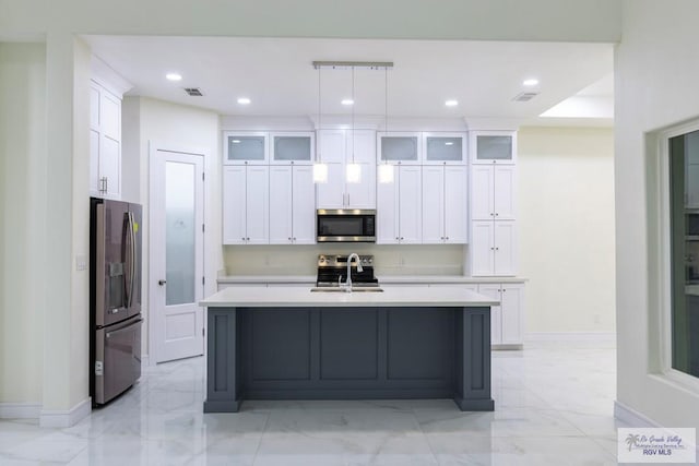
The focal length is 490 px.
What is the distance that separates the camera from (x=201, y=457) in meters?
3.00

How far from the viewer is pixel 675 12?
10.1 ft

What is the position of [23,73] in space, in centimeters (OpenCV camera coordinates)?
(-250, -122, 372)

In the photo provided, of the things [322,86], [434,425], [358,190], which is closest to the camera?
[434,425]

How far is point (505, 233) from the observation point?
6.12m

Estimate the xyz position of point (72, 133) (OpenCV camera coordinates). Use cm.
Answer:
(-204, -73, 358)

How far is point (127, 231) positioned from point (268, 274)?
2.46m

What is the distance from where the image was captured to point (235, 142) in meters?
6.12

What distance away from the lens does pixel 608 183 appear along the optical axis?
6590mm

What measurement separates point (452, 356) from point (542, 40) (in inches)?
103

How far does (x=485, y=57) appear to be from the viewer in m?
4.07

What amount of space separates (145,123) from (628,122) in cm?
456

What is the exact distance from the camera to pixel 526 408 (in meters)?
3.91

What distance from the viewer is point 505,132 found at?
6.15 metres

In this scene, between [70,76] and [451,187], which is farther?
[451,187]

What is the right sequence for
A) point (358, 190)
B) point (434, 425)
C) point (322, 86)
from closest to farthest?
point (434, 425)
point (322, 86)
point (358, 190)

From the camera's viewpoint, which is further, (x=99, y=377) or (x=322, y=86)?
(x=322, y=86)

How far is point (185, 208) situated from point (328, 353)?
2.60 meters

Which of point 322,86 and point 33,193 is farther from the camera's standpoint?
point 322,86

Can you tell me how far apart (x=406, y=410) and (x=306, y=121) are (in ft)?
12.4

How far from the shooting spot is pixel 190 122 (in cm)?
566

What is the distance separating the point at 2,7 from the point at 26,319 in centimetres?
232

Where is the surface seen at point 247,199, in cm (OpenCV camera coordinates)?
(-128, -43, 611)
